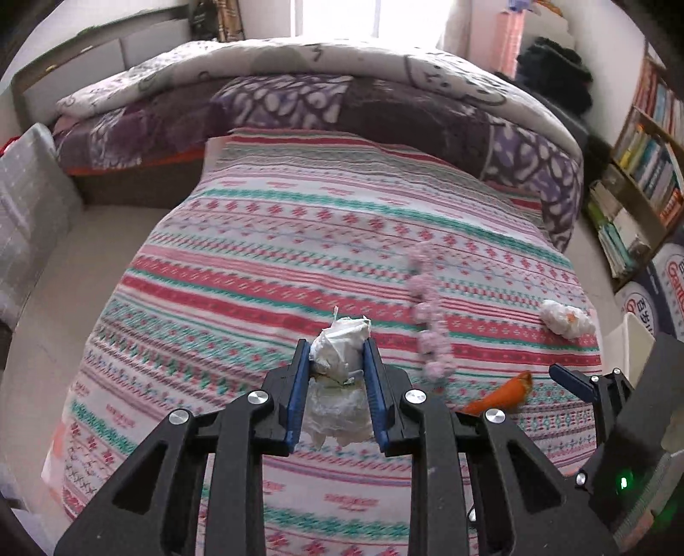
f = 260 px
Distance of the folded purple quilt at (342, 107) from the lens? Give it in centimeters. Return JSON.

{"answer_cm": 37.3}

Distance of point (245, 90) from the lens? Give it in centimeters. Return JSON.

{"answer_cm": 38.8}

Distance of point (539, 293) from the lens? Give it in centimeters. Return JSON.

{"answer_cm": 24.9}

